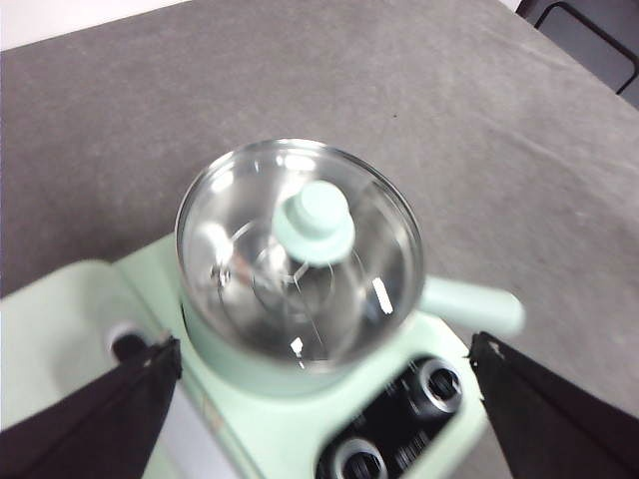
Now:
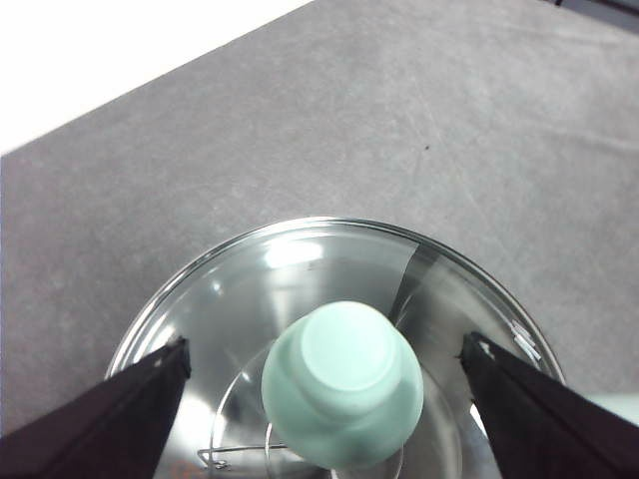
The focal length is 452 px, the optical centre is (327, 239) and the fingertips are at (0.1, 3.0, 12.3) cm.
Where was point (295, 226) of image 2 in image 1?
[300, 144]
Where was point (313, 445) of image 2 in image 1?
[294, 248]
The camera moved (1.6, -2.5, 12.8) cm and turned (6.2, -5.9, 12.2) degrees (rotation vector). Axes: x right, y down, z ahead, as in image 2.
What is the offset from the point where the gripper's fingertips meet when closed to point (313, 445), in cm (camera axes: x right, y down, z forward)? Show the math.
Same point in image 1: (294, 248)
Lens distortion: small
Corrected for the turn = (294, 248) rotated by (-6.2, 5.9, -12.2) degrees = (348, 299)
Parallax in y = 299 - 445 = -146 px
Pixels from centre = 299 - 239 = 60 px
Depth = (focal length * move down - pixels from centre * move ahead) / parallax = (452 * (-2.5) - 60 * 12.8) / (-146) = (-1130 - 768) / (-146) = -1898 / (-146) = 13.0 cm
Right of the camera = (x - centre x) * depth / focal length = (313 - 327) * 13.0 / 452 = -0.4 cm
Down from the camera = (y - centre y) * depth / focal length = (445 - 239) * 13.0 / 452 = 5.9 cm
From the fingertips = (right, down, depth) - fingertips = (-0.4, 5.9, 13.0) - (0.1, 3.0, 12.3) = (-0.5, 2.9, 0.7) cm
Between the fingers? no
